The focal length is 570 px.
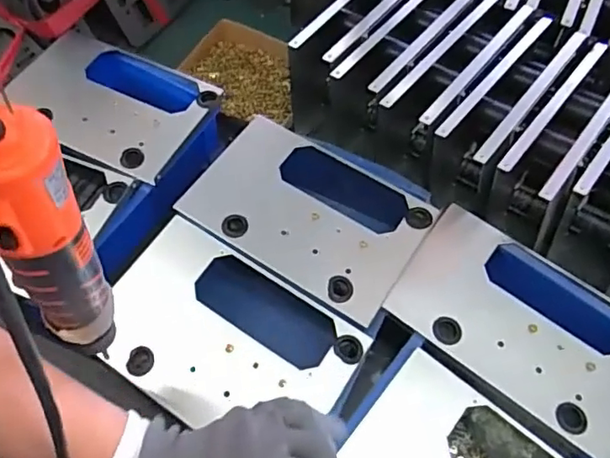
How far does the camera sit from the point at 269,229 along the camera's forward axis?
0.563 m

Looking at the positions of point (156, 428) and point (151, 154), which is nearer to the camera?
point (156, 428)

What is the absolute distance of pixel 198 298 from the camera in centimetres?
53.0

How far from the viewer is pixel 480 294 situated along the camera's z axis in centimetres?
54.0

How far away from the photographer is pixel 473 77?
0.598 m

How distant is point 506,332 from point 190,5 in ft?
2.084

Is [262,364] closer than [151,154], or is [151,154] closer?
[262,364]

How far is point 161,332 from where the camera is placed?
0.513 metres

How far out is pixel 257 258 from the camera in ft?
1.803

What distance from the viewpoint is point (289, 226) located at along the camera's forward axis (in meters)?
0.566

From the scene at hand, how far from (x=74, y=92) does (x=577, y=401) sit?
0.587 metres

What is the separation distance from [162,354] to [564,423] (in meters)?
0.343

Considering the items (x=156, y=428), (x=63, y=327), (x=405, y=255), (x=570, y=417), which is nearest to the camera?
(x=63, y=327)

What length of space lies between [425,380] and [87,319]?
29.3 centimetres

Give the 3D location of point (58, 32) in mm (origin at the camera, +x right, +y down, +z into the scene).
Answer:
(-307, -244, 698)

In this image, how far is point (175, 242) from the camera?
1.814ft

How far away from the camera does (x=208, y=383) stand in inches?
19.64

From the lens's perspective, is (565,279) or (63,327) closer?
(63,327)

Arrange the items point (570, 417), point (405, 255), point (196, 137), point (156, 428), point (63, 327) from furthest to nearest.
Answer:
point (196, 137) > point (405, 255) > point (570, 417) > point (156, 428) > point (63, 327)

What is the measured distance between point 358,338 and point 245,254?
134 millimetres

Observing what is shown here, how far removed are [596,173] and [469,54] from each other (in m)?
0.191

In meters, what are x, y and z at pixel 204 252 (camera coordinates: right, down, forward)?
(-0.097, 0.022, 0.549)

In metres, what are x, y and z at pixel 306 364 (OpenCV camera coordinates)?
(0.001, 0.117, 0.506)
